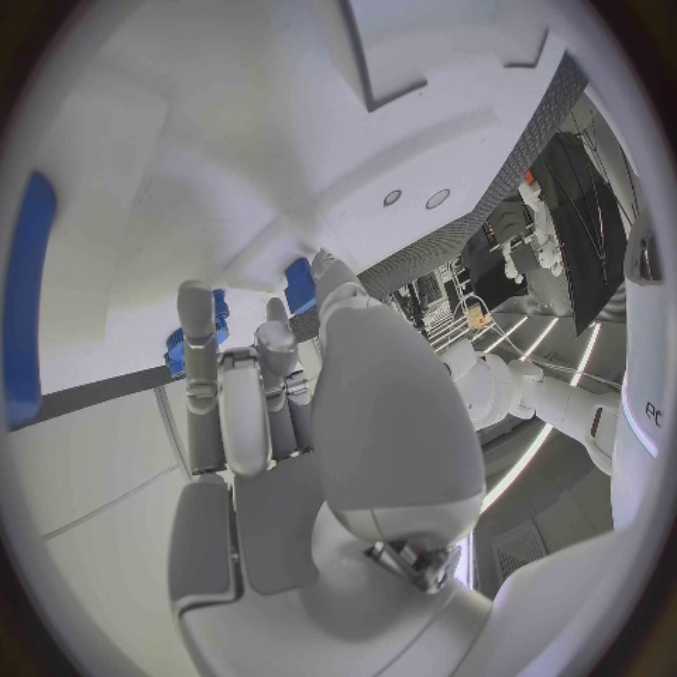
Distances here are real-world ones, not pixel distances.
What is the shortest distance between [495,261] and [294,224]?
3.13 m

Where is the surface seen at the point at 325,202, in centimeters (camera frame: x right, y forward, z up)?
(-0.3, 9.1, 5.8)

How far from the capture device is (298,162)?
65mm

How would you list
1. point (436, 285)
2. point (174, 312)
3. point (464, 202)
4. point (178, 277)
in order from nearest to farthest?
point (178, 277) < point (174, 312) < point (464, 202) < point (436, 285)

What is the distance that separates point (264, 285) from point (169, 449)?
123.4cm

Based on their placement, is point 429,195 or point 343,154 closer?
point 343,154

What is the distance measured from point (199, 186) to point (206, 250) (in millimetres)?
36

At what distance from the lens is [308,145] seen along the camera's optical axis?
0.195ft

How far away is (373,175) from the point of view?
82 millimetres

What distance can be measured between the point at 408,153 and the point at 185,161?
96 mm

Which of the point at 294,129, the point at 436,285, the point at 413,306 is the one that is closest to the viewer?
the point at 294,129

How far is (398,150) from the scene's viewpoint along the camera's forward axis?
0.239 ft

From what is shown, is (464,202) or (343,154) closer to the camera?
(343,154)

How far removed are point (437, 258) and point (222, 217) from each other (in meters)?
0.47

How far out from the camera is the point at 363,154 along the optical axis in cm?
7.3

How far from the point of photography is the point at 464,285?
10.636 feet

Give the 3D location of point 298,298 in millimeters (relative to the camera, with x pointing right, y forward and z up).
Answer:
(-22, 125, 22)

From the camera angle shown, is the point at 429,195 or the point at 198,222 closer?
the point at 198,222

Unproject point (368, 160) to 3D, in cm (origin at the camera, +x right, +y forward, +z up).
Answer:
(1.8, 7.7, 7.0)

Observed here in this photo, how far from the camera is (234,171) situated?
5.5cm

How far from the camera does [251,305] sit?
0.17 meters

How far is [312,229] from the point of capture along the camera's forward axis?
109 mm

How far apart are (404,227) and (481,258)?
2922 mm
